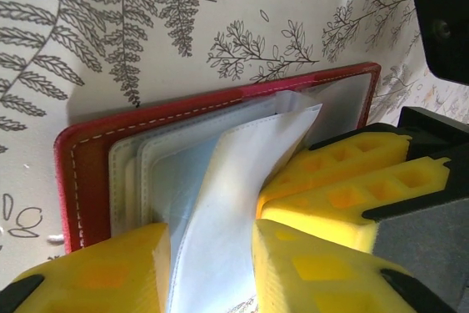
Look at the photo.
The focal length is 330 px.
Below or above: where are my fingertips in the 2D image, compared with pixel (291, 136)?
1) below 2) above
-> 1) below
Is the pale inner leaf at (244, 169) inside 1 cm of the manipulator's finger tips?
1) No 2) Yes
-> 1) No
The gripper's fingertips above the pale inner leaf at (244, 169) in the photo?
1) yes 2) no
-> 2) no
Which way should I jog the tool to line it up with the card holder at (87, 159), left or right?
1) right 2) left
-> 2) left
